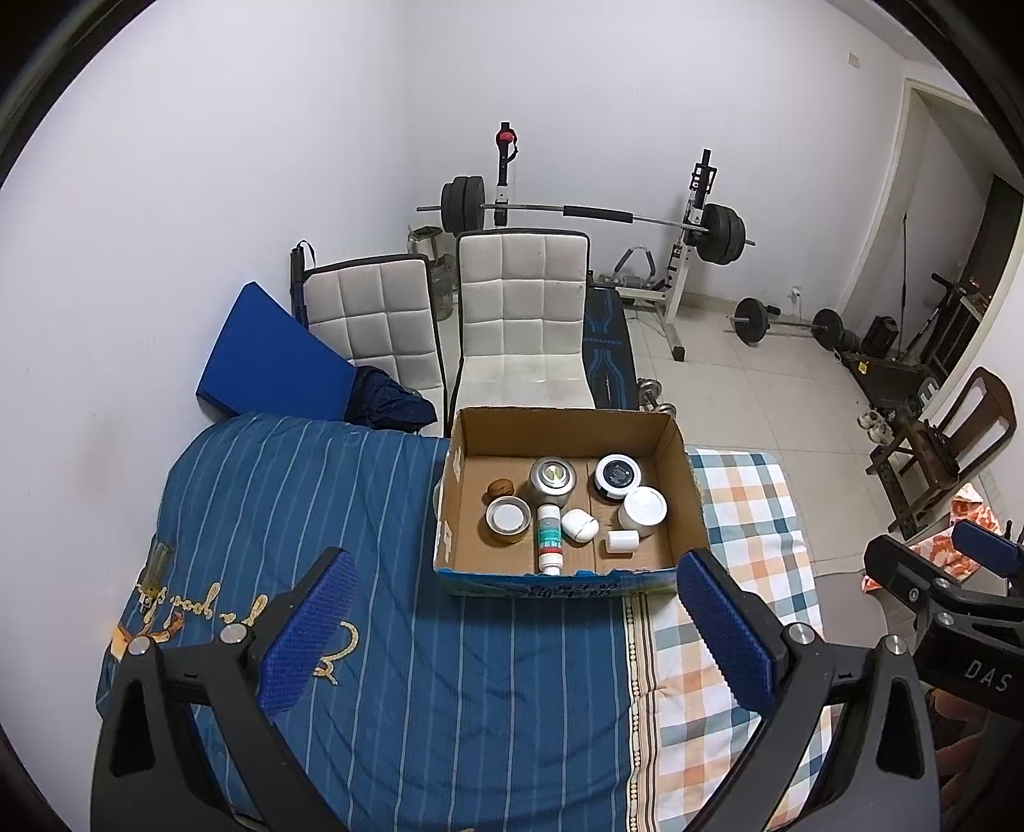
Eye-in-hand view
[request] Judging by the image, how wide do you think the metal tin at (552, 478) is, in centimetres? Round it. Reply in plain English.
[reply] A grasp on the metal tin at (552, 478) requires a jaw opening of about 7 centimetres.
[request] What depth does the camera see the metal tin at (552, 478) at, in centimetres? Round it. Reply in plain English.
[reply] From where the picture was taken, the metal tin at (552, 478) is about 56 centimetres away.
